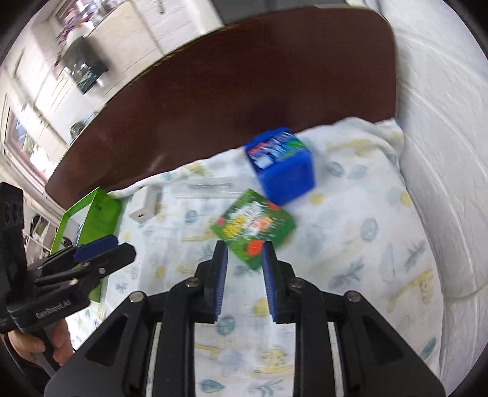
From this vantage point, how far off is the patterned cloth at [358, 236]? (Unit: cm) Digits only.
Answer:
13.6
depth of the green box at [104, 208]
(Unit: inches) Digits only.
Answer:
10.4
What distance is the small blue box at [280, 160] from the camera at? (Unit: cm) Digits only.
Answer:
14.0
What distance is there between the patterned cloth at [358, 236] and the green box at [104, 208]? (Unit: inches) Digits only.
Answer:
14.6
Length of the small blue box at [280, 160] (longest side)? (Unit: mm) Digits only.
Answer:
66
